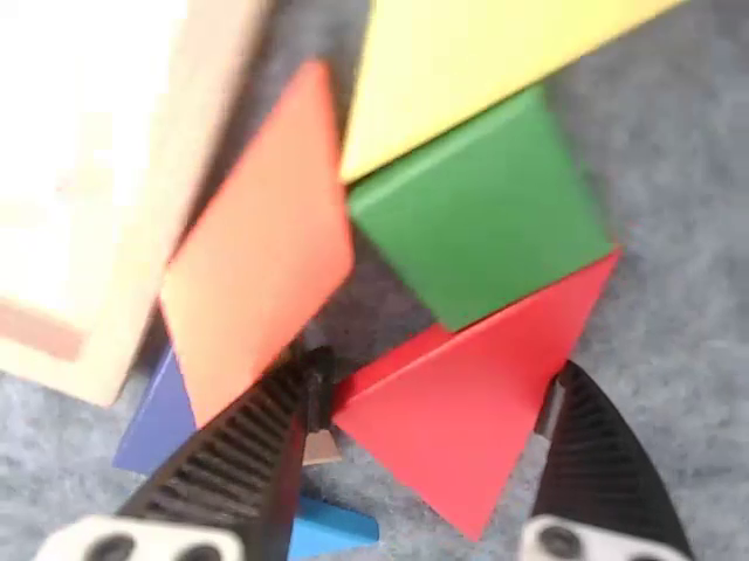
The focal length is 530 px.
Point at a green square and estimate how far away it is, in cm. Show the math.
Location: (479, 222)
Opposite edges: (392, 265), (574, 167)
Size in the image = sqrt((574 - 392)^2 + (265 - 167)^2) = 207 px
True size ≈ 3.3 cm
Depth = focal length * true size / size in the image = 530 * 3.3 / 207 = 8.4 cm
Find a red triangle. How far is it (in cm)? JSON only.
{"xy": [469, 428], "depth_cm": 11.7}
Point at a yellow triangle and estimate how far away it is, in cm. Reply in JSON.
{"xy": [492, 60], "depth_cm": 7.4}
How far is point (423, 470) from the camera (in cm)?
12.5
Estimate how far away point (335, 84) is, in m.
0.090
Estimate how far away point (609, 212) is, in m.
0.097
